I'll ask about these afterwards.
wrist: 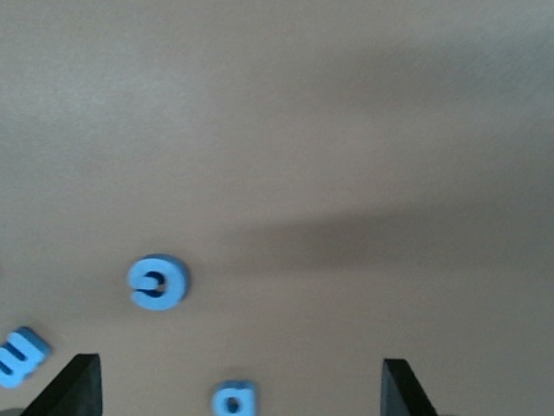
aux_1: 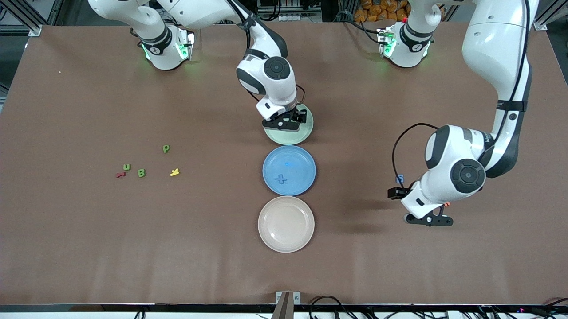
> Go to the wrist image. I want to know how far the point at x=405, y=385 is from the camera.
Approx. 5.2 inches.
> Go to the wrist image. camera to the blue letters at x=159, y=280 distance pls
Approx. 10.7 inches.
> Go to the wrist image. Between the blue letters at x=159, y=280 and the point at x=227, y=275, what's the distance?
Approx. 1.5 inches.
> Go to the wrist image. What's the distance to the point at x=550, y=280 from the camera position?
Approx. 10.7 inches.
